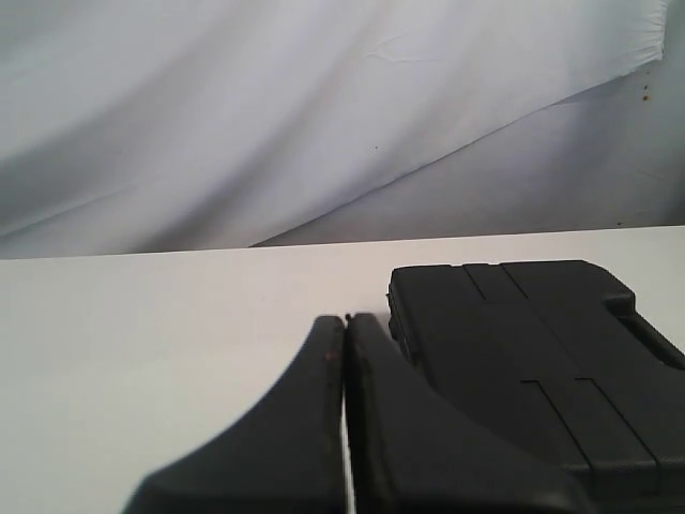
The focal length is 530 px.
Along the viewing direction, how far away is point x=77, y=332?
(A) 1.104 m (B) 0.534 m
(B) 0.534 m
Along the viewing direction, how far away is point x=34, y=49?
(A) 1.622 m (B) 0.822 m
(B) 0.822 m
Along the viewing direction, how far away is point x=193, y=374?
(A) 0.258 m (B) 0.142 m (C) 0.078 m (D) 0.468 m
(D) 0.468 m
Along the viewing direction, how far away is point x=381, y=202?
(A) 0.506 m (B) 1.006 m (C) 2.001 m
(B) 1.006 m
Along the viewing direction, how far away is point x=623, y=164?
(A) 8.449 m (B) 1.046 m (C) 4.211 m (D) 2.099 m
(B) 1.046 m
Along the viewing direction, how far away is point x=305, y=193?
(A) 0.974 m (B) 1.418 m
(A) 0.974 m
